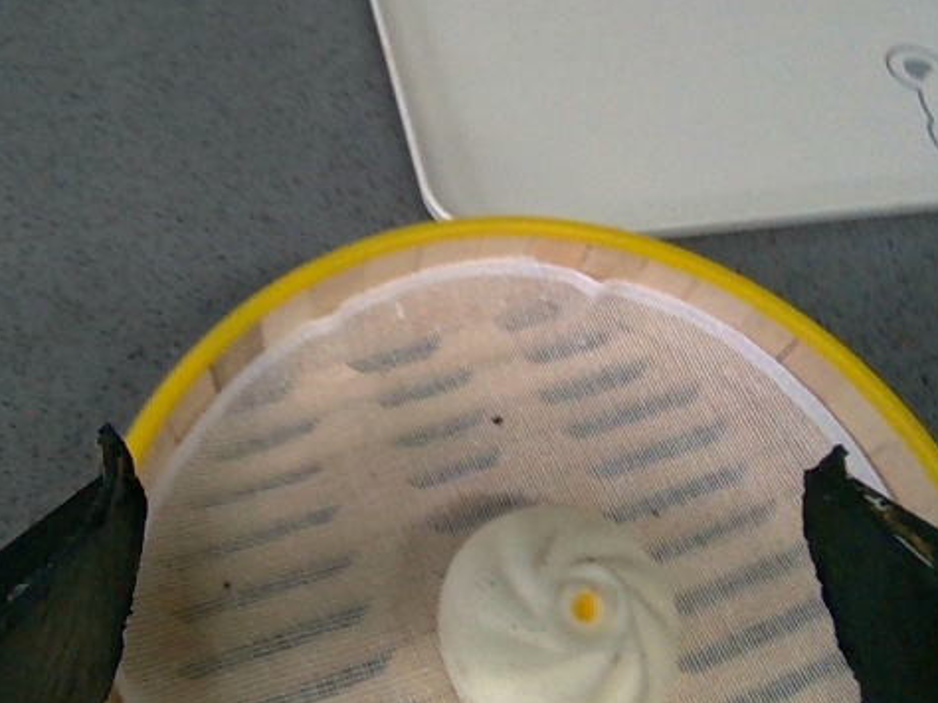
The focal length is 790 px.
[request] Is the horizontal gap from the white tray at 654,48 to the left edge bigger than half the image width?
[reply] yes
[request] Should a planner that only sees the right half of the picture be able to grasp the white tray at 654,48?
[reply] yes
